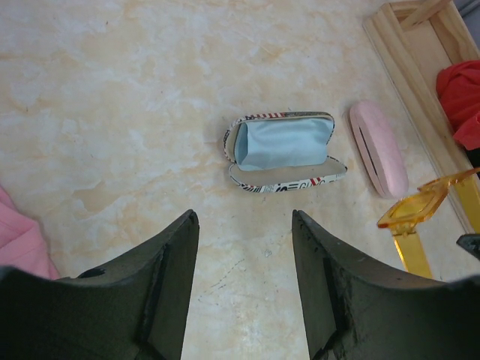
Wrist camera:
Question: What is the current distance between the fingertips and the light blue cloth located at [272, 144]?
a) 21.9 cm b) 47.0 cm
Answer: a) 21.9 cm

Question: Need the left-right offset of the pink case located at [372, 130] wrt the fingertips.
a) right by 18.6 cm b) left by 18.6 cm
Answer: a) right by 18.6 cm

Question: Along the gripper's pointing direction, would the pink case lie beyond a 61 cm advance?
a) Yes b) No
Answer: b) No

